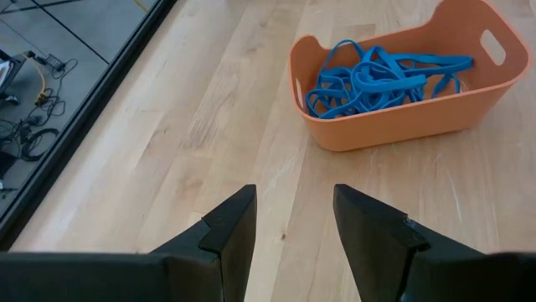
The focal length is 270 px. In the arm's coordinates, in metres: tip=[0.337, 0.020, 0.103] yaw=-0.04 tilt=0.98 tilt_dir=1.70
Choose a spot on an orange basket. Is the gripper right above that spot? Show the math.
Orange basket: at (449, 36)
Going straight down, the gripper lands at: (322, 264)
Offset right in the image ~ 0.132 m
Offset up in the image ~ 0.167 m
Image right, in the arm's axes = (cos(yaw), sin(yaw)) = (cos(-0.04), sin(-0.04)) = (0.999, -0.040)
Image up, in the arm's axes = (-sin(yaw), cos(yaw)) = (0.040, 0.999)
Move = offset right * image right + offset up * image up = 0.132 * (0.999, -0.040) + 0.167 * (0.040, 0.999) = (0.139, 0.162) m
Goal = tip + move = (0.337, 0.020) + (0.139, 0.162) = (0.476, 0.182) m
Distance to move = sqrt(0.139**2 + 0.162**2) = 0.213 m
Lined up (within 0.02 m)? 0.213 >= 0.02, so no
